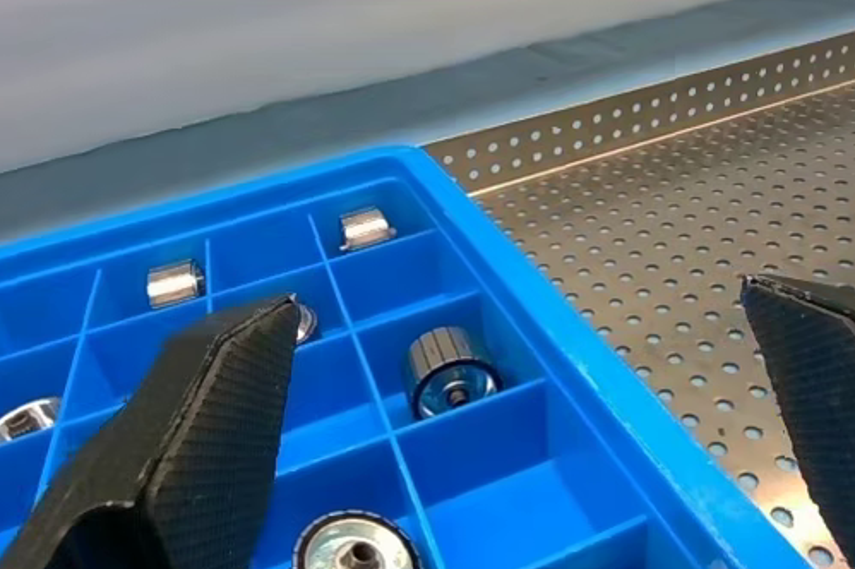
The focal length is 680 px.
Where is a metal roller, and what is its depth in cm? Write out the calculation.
Pixel: (449, 372)
Edge pixels: (406, 382), (486, 354)
Apparent size = sqrt((486 - 406)^2 + (382 - 354)^2) = 85 px
Physical size: about 3.1 cm
Depth = focal length * physical size / apparent size = 680 * 3.1 / 85 = 24.8 cm
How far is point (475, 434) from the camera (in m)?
0.22
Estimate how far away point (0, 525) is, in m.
0.23
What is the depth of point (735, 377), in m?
0.26
